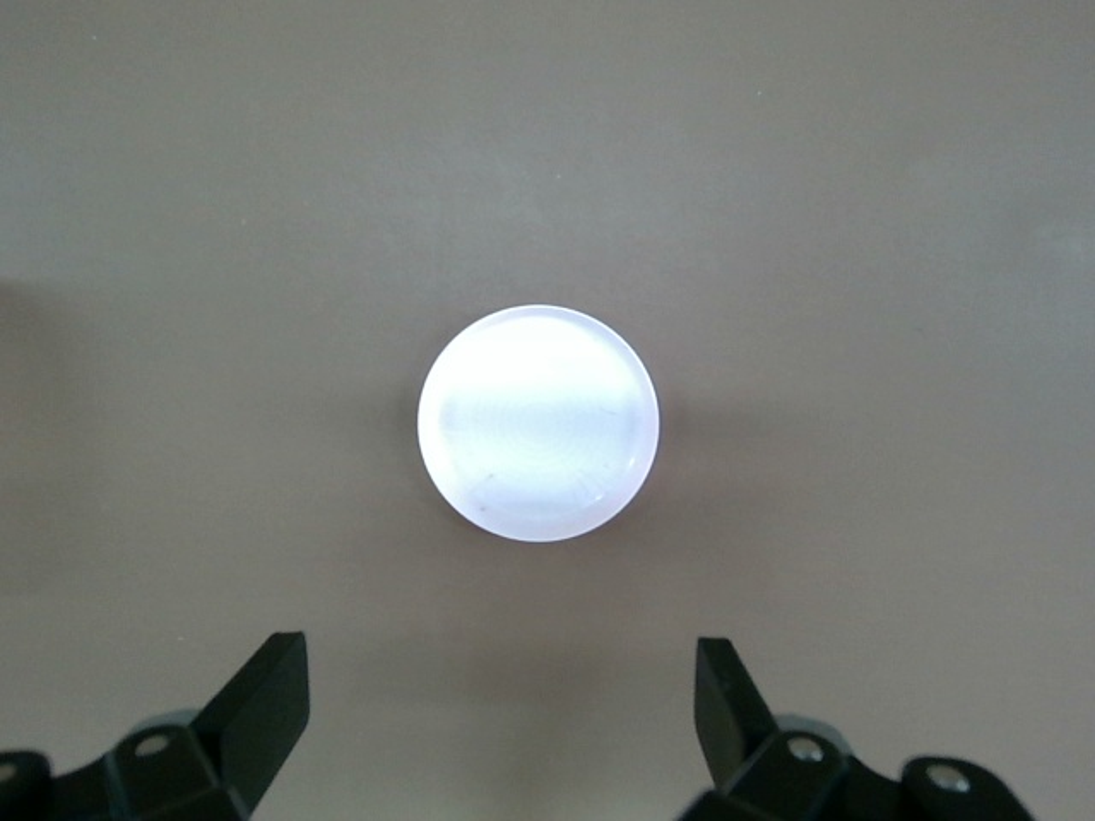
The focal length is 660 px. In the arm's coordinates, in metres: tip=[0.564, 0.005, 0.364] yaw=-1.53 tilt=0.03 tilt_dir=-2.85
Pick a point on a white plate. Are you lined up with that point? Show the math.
White plate: at (538, 409)
Spot straight below the gripper: (530, 424)
Offset right in the image ~ 0.006 m
Offset up in the image ~ 0.012 m
Image right, in the arm's axes = (cos(yaw), sin(yaw)) = (cos(-1.53), sin(-1.53)) = (0.041, -0.999)
Image up, in the arm's axes = (-sin(yaw), cos(yaw)) = (0.999, 0.041)
Move = offset right * image right + offset up * image up = 0.006 * (0.041, -0.999) + 0.012 * (0.999, 0.041) = (0.012, -0.006) m
Target = tip + move = (0.564, 0.005) + (0.012, -0.006) = (0.576, -0.001) m
Distance to move = sqrt(0.012**2 + (-0.006)**2) = 0.013 m
Lined up (within 0.02 m)? 0.013 < 0.02, so yes
